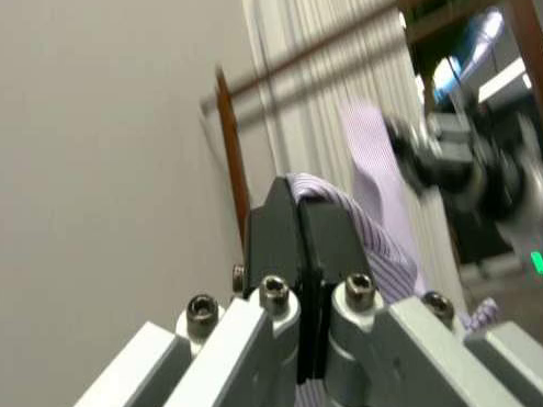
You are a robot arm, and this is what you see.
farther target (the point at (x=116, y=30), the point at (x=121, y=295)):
the point at (x=116, y=30)
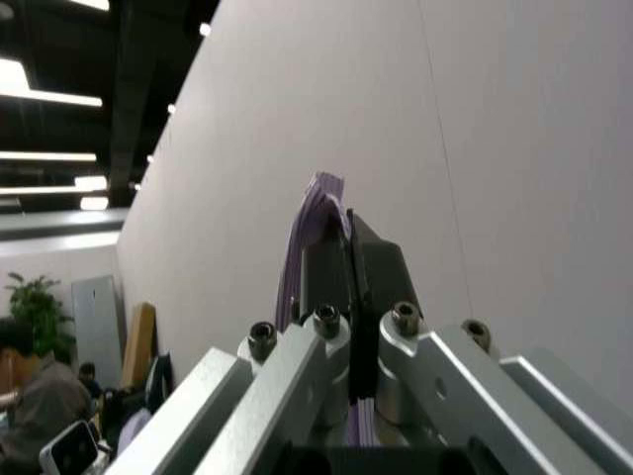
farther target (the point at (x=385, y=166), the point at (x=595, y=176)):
the point at (x=385, y=166)
